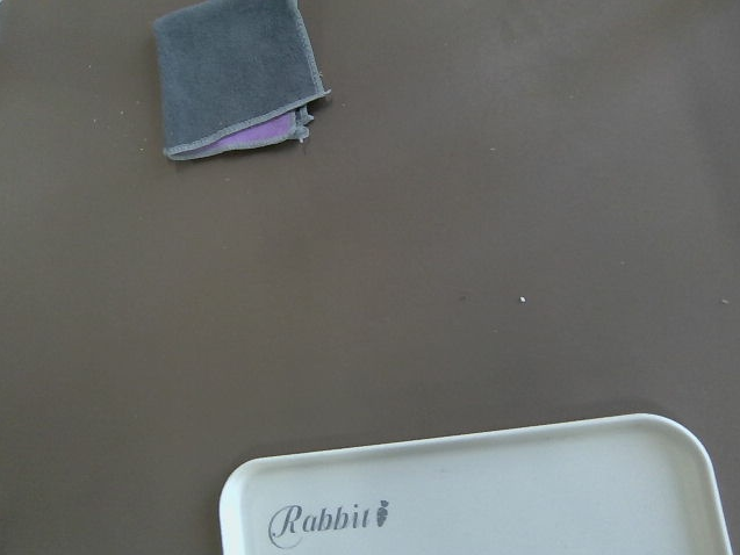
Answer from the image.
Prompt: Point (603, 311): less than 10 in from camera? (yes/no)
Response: No.

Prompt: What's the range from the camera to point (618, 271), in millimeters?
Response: 333 mm.

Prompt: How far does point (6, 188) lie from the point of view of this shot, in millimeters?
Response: 472 mm.

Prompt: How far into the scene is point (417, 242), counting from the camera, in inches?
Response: 14.5 in.

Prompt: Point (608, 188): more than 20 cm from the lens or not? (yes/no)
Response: Yes.

